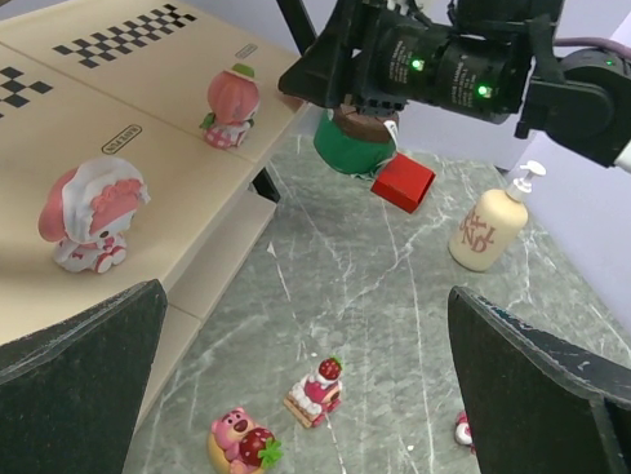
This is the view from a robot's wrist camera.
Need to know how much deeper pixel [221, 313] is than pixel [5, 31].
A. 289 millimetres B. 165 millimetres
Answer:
B
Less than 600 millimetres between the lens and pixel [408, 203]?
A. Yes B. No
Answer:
B
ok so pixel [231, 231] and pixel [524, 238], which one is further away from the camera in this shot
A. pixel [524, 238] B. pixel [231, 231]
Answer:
A
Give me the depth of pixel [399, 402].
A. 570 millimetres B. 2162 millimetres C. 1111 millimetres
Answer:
A
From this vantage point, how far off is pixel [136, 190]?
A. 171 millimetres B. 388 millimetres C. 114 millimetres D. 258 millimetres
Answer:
D
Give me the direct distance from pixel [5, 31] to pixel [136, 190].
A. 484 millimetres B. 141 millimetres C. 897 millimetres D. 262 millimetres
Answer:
D
